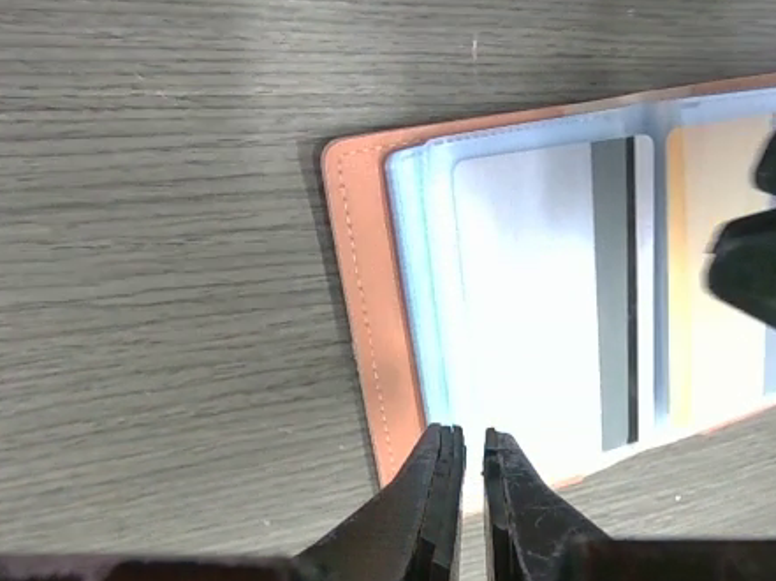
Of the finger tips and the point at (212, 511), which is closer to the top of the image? The finger tips
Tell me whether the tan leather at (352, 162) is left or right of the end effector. left
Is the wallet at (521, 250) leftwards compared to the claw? No
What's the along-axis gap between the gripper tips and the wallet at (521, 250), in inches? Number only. 1.8
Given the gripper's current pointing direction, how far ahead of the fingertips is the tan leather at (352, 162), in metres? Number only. 0.047
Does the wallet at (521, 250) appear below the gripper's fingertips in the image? No
